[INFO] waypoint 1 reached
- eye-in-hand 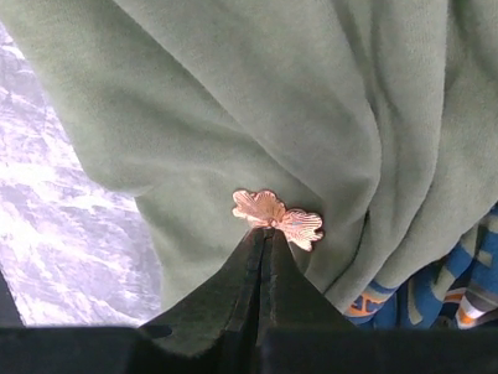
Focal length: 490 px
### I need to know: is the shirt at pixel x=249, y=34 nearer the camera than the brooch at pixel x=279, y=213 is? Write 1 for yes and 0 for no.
1

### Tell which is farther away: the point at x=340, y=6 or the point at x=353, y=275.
My answer is the point at x=353, y=275.

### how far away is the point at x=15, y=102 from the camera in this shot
Around 15.2 cm.

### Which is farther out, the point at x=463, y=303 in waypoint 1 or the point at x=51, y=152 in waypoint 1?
It would be the point at x=51, y=152 in waypoint 1.

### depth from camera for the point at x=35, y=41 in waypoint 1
Close to 11.6 cm.

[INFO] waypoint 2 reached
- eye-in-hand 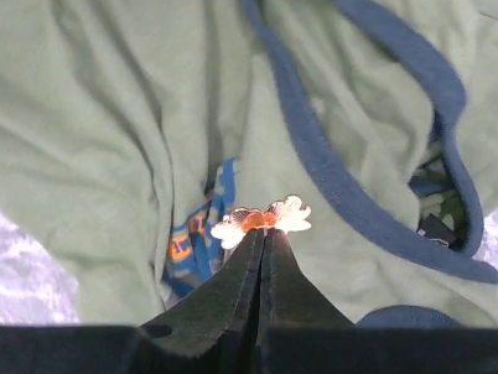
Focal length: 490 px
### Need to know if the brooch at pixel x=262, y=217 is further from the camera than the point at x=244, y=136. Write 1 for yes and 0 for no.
0

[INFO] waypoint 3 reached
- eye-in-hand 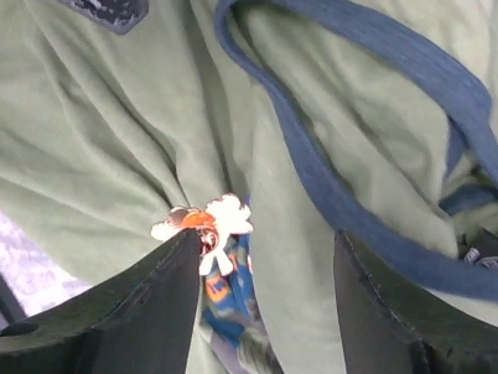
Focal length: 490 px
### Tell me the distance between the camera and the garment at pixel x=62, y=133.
Approximately 26.8 cm.

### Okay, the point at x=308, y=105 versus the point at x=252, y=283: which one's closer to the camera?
The point at x=308, y=105 is closer to the camera.

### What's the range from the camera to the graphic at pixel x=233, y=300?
Looks like 26.6 cm.

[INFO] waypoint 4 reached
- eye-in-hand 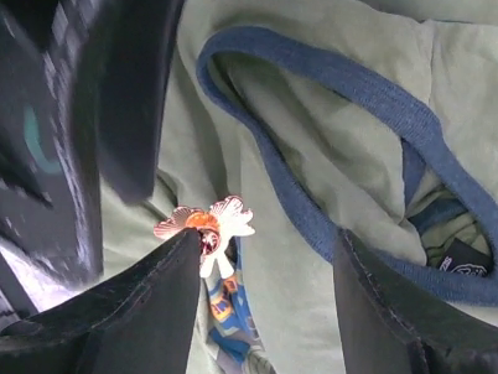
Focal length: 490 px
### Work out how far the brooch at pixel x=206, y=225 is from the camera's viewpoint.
15.1 cm.

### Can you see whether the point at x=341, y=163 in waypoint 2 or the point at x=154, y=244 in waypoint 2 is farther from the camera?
The point at x=154, y=244 in waypoint 2, by depth.

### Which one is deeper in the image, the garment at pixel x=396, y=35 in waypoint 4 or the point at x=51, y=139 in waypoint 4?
I think the garment at pixel x=396, y=35 in waypoint 4.

